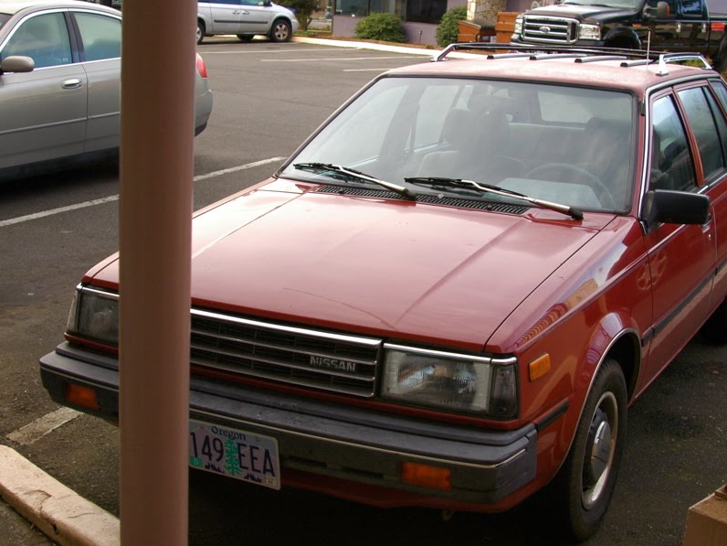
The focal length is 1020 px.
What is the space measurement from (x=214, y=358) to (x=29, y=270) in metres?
3.81

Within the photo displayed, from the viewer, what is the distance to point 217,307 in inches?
140

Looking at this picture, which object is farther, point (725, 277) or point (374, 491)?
point (725, 277)

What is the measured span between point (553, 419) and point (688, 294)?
1.69 meters

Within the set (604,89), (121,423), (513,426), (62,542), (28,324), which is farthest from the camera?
(28,324)

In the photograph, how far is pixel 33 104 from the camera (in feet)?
28.0

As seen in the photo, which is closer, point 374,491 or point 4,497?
point 374,491

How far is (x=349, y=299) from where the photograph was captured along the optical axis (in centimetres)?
348

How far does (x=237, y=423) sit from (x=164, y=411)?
81 cm

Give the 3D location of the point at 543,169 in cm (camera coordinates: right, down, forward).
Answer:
(81, -46, 456)

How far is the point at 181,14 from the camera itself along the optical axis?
236cm

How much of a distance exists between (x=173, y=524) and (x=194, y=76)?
115cm

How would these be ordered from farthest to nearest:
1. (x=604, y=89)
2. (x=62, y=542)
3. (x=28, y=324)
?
(x=28, y=324) > (x=604, y=89) > (x=62, y=542)

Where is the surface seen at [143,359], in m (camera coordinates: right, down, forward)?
(-0.54, 0.21, 2.52)

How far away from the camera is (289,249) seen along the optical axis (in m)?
3.94

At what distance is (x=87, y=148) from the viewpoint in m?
9.17

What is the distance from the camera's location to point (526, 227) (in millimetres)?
4155

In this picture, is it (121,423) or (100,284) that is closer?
(121,423)

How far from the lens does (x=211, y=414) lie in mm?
3411

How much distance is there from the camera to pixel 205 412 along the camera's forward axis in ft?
11.2

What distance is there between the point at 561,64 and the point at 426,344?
2488mm

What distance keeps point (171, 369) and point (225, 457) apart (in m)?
0.96

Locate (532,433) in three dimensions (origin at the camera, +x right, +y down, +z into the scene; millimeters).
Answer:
(541, 510, 3252)
